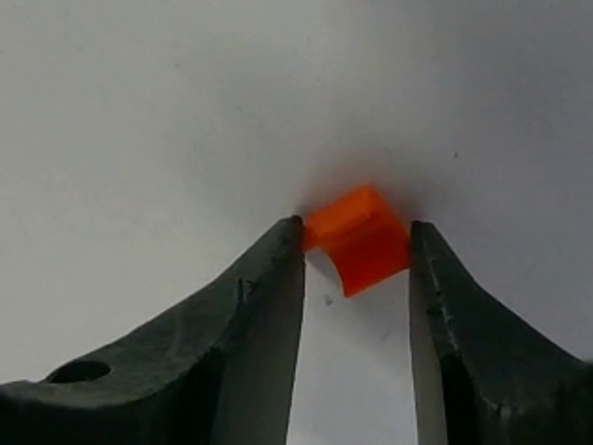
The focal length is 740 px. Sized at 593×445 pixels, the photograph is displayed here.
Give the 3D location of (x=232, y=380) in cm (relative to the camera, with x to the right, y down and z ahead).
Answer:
(-0.7, 1.7, 8.5)

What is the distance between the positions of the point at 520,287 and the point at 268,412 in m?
0.073

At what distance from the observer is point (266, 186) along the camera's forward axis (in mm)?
149

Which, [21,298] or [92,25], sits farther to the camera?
[21,298]

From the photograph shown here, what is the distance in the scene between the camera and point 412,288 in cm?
12.9

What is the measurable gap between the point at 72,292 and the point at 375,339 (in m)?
0.069

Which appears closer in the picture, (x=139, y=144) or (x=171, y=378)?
(x=171, y=378)

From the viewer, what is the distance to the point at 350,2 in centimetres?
12.3

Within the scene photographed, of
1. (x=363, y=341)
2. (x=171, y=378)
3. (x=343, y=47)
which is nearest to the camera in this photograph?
(x=171, y=378)

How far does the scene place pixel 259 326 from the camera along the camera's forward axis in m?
0.099

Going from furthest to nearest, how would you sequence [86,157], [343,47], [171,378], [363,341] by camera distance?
[363,341], [86,157], [343,47], [171,378]

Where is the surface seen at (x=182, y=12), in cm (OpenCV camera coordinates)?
(-2.0, -3.7, 12.8)

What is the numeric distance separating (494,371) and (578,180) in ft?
0.253

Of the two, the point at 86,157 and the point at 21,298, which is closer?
the point at 86,157

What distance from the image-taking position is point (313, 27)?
12.7cm

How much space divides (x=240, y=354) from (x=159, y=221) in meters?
0.074

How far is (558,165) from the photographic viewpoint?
0.138 meters

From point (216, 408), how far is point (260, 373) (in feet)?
0.082

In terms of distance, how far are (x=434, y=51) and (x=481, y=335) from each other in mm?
59

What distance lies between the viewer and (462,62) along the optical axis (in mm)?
127

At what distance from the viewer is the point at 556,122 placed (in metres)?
0.132

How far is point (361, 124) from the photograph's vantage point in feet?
0.452

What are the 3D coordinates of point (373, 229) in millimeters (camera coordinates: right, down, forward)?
(15, 1, 143)
